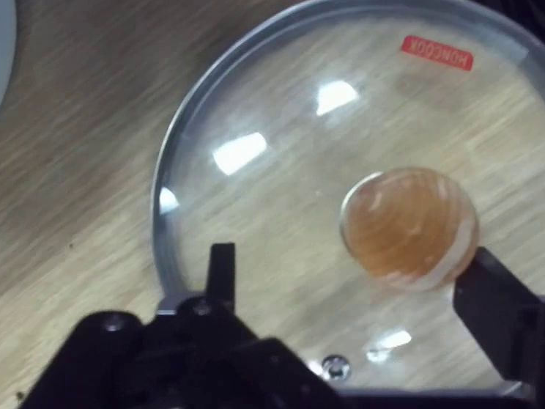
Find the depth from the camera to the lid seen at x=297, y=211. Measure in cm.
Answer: 21 cm
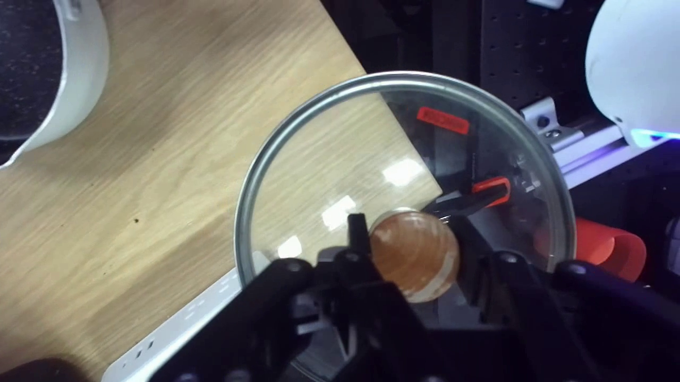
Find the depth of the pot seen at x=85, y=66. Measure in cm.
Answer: 25 cm
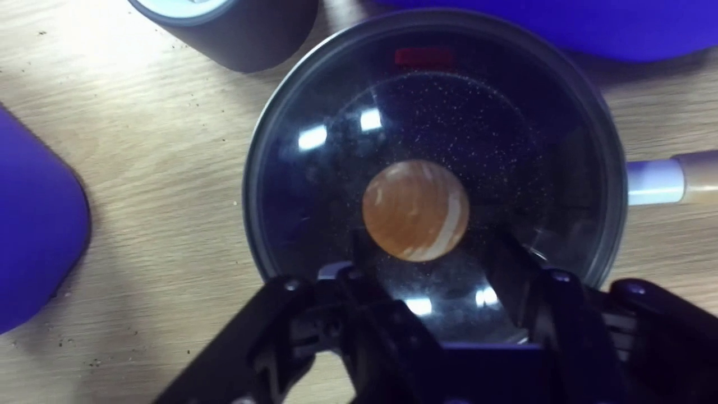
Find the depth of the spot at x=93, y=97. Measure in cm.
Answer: 30 cm
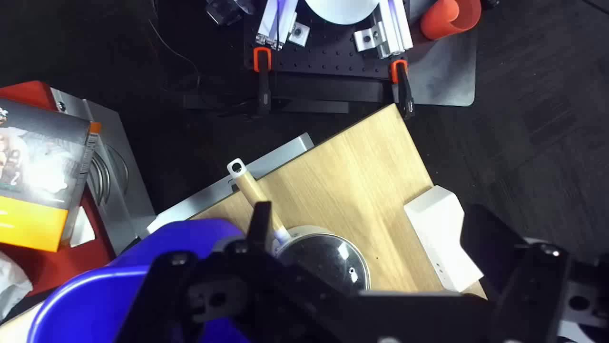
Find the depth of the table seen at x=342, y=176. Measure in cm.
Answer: 62 cm
